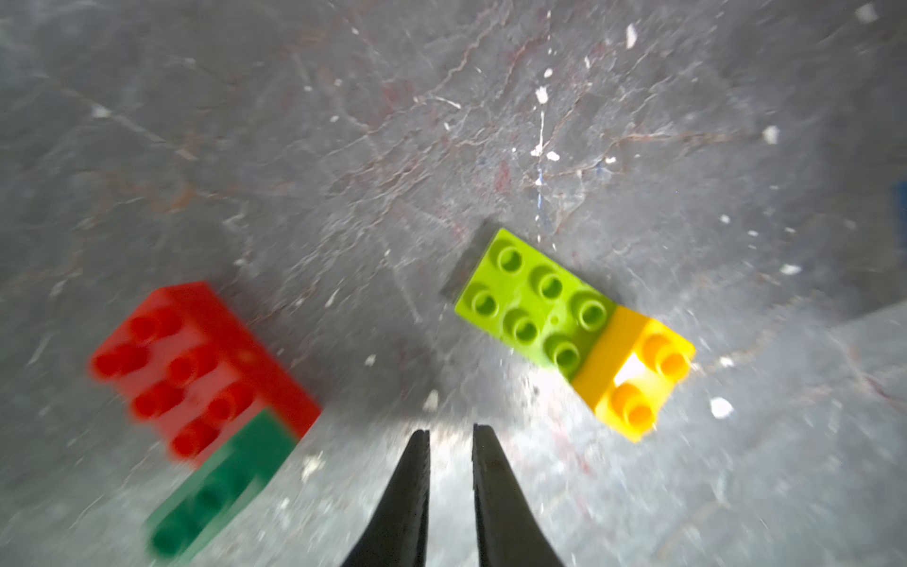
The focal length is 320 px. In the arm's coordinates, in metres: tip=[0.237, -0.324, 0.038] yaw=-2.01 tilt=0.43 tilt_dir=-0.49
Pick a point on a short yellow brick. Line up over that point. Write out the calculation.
Short yellow brick: at (632, 373)
Where the gripper would land: (450, 411)
Offset right in the image: about 0.052 m
Offset up in the image: about 0.023 m
Image right, in the arm's axes = (cos(yaw), sin(yaw)) = (cos(-2.01), sin(-2.01)) = (-0.425, -0.905)
Image up, in the arm's axes = (-sin(yaw), cos(yaw)) = (0.905, -0.425)
Move = offset right * image right + offset up * image up = 0.052 * (-0.425, -0.905) + 0.023 * (0.905, -0.425) = (-0.001, -0.057) m
Goal = tip + move = (0.237, -0.324) + (-0.001, -0.057) = (0.236, -0.381) m
Distance to move = sqrt((-0.001)^2 + (-0.057)^2) = 0.057 m
Lined up before moving (within 0.02 m)? 0.057 >= 0.02, so no
